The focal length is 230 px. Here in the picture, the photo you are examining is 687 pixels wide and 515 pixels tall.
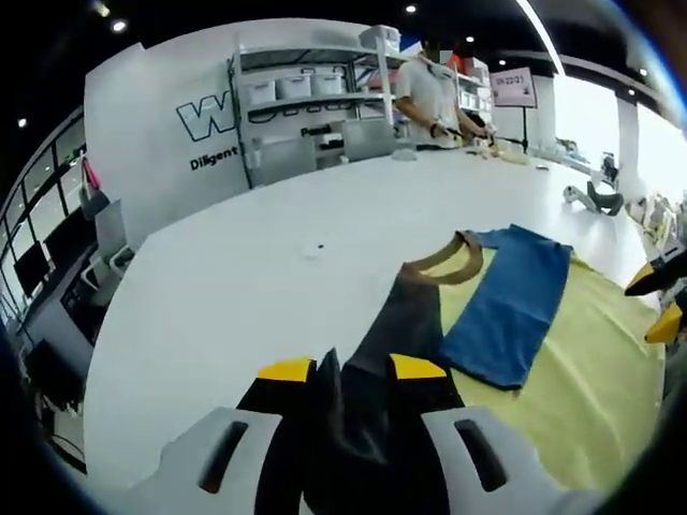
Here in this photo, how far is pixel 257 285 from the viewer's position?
0.952 feet

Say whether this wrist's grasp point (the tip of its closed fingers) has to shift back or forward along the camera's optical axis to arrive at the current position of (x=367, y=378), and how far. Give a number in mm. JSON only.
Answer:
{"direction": "forward", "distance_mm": 38}

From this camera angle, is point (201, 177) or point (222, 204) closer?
point (222, 204)

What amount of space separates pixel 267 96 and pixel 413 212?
1.85 meters

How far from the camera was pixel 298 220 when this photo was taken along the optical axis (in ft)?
1.52

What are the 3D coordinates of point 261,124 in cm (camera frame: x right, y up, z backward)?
(-94.9, 141.7, -202.7)

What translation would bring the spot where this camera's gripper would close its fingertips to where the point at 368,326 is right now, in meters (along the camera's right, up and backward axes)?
(0.021, -0.018, -0.090)

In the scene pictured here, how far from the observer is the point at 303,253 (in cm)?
34.6

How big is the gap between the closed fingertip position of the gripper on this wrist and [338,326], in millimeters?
98

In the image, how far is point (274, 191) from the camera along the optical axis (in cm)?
71.4

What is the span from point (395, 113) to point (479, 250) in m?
3.21

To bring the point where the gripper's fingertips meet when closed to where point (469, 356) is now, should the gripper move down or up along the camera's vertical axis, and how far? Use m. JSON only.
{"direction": "down", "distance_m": 0.034}

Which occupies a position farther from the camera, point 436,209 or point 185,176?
point 185,176

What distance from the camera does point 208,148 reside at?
1.82m

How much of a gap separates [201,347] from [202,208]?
92.63 inches

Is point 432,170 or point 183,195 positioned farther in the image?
point 183,195

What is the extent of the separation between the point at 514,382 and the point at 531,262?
0.19 m

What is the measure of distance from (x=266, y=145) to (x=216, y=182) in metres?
0.84

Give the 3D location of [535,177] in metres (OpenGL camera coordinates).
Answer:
(0.759, 0.322, -0.657)

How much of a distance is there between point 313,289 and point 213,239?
329mm

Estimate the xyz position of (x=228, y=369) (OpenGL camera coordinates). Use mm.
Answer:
(-119, -111, -180)

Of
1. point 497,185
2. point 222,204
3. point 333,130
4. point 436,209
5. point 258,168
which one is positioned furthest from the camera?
point 333,130

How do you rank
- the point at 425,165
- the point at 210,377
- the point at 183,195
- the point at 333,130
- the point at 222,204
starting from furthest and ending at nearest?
the point at 333,130 → the point at 183,195 → the point at 425,165 → the point at 222,204 → the point at 210,377

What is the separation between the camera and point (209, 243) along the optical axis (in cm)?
43.6

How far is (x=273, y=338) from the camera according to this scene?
0.698 ft

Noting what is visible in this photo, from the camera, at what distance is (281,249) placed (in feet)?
1.20

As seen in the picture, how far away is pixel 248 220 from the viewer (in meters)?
0.52
